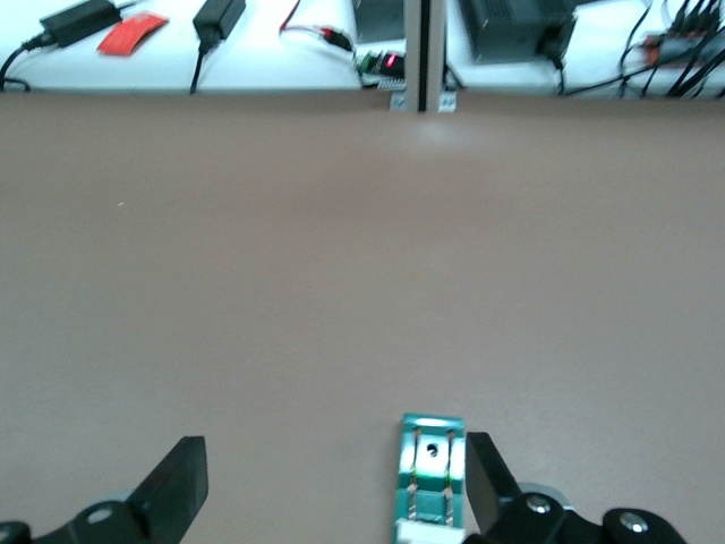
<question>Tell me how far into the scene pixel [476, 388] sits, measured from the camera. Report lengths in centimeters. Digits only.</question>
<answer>34.0</answer>
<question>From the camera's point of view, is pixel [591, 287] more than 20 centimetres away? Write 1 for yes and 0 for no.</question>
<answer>1</answer>
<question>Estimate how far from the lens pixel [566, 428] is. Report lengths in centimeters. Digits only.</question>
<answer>31.9</answer>
